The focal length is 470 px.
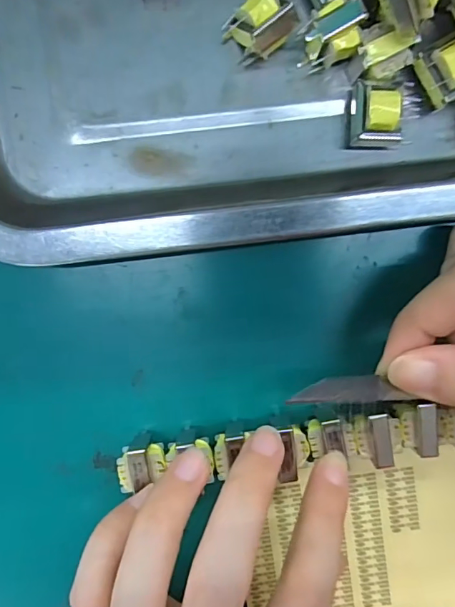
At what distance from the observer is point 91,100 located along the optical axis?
0.570 ft

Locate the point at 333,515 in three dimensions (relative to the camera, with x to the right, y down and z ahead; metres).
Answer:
(0.035, 0.069, 0.149)

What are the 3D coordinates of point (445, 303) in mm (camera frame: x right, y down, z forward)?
(65, 0, 139)

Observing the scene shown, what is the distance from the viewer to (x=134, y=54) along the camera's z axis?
0.173m

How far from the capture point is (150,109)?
17.4 centimetres

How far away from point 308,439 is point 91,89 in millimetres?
150

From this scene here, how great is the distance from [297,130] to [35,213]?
0.100 m

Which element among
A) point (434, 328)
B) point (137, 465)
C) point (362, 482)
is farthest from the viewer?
point (362, 482)

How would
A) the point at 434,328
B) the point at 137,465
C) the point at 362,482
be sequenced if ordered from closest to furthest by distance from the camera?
the point at 434,328, the point at 137,465, the point at 362,482

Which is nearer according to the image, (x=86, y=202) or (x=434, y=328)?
(x=434, y=328)

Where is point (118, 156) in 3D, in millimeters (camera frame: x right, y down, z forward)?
(-40, -54, 176)

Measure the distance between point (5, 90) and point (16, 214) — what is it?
4.6 cm

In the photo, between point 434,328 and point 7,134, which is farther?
point 7,134

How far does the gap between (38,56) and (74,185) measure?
0.047 m

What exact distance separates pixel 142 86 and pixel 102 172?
3.4 cm

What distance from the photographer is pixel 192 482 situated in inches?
5.38

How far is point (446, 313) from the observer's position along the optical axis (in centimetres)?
13.9

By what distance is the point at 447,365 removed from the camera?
0.139 meters

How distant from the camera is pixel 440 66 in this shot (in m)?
0.160

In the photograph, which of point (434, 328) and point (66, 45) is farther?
point (66, 45)

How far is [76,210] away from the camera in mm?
171

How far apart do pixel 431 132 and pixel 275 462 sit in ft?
0.431

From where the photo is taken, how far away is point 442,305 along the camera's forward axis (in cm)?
14.0
